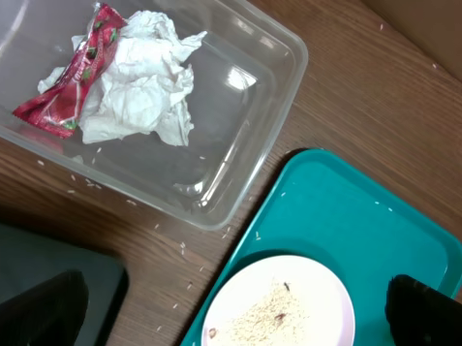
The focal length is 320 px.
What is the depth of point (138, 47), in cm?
31.0
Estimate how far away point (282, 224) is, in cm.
38.2
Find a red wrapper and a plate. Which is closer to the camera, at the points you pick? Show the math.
Red wrapper: at (63, 82), depth ≈ 28.0 cm
Plate: at (280, 310), depth ≈ 37.6 cm
Comparison: 28.0 < 37.6
Closer: red wrapper
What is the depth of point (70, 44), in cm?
32.2
